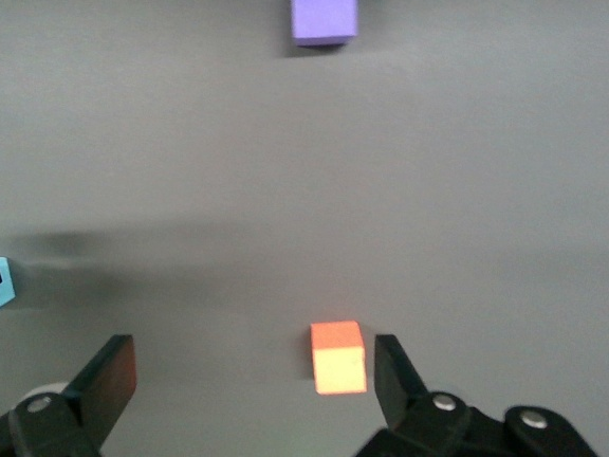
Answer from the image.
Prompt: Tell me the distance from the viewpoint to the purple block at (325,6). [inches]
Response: 15.9

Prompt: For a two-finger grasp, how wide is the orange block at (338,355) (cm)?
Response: 6.4

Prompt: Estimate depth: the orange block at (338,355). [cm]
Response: 49.7

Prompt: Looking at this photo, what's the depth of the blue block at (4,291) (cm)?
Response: 53.4

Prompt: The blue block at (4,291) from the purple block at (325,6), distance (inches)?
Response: 20.7

